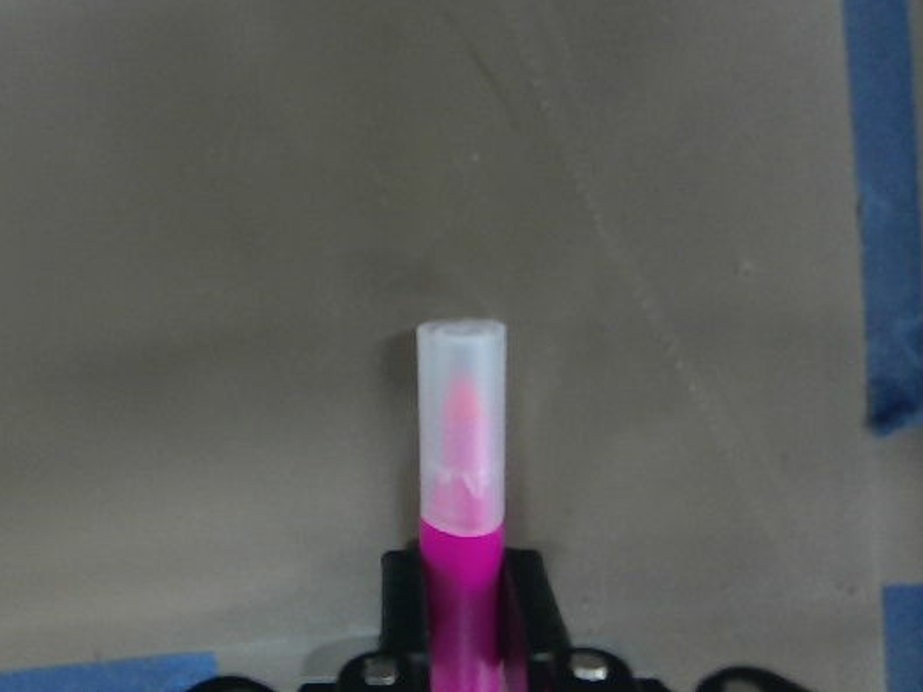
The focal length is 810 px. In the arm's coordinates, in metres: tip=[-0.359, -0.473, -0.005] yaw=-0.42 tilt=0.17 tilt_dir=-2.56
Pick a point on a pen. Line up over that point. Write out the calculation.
Pen: at (460, 353)
Where the gripper would land: (460, 599)
Offset right in the picture ≈ 0.000 m
Offset up in the picture ≈ 0.055 m
Picture right, in the arm's axes = (cos(yaw), sin(yaw)) = (cos(-0.42), sin(-0.42)) = (0.913, -0.408)
Picture up, in the arm's axes = (-sin(yaw), cos(yaw)) = (0.408, 0.913)
Move = offset right · picture right + offset up · picture up = 0.000 · (0.913, -0.408) + 0.055 · (0.408, 0.913) = (0.022, 0.050) m
Target = tip + move = (-0.359, -0.473) + (0.022, 0.050) = (-0.337, -0.423) m
Distance to move = √(0.022² + 0.050²) = 0.055 m
Lined up before the move (within 0.02 m)? 0.055 ≥ 0.02, so no
